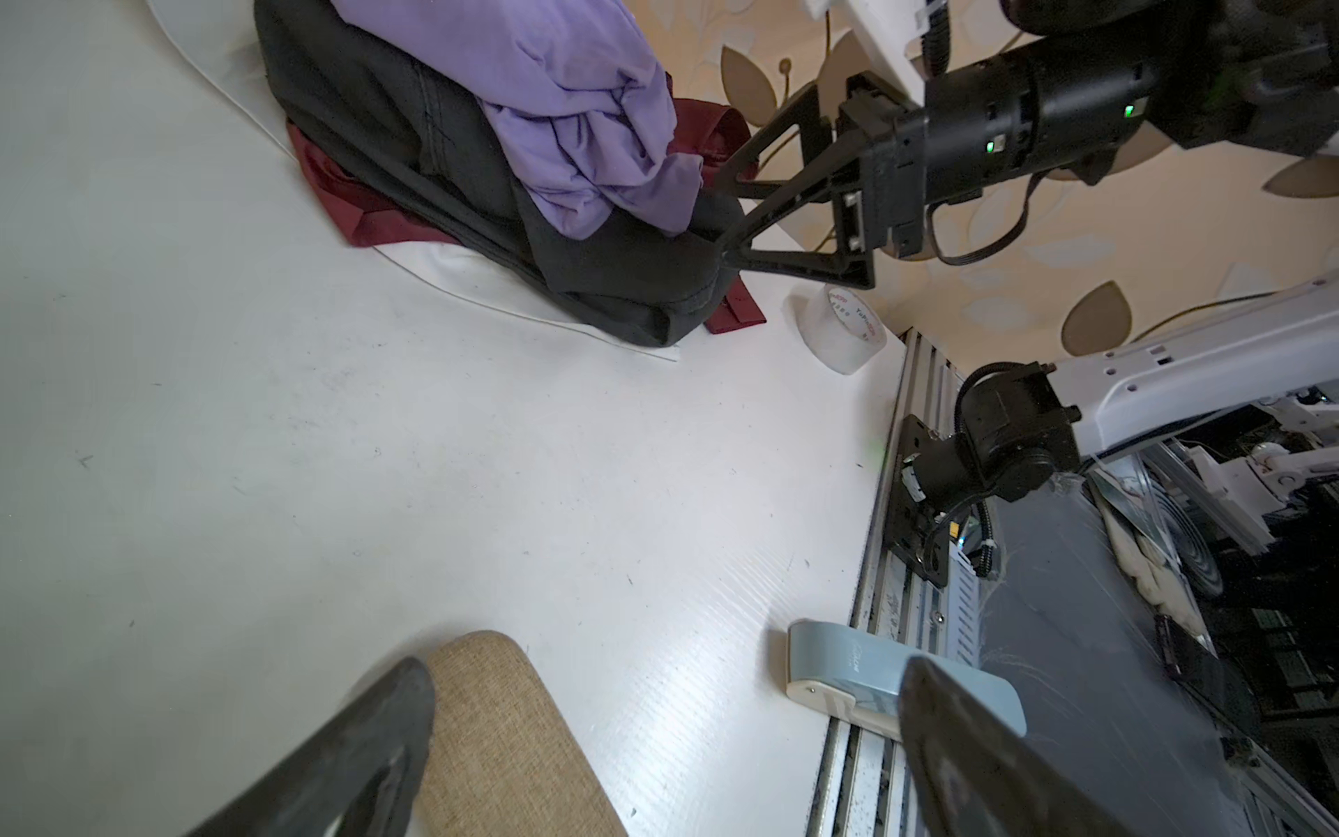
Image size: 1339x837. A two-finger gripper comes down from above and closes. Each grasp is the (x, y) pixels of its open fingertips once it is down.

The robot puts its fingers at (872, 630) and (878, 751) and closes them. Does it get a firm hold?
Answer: Yes

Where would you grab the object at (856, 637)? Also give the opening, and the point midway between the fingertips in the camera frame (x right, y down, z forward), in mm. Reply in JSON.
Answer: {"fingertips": [[845, 741], [850, 614]], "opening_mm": 76, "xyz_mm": [116, 156, 304]}

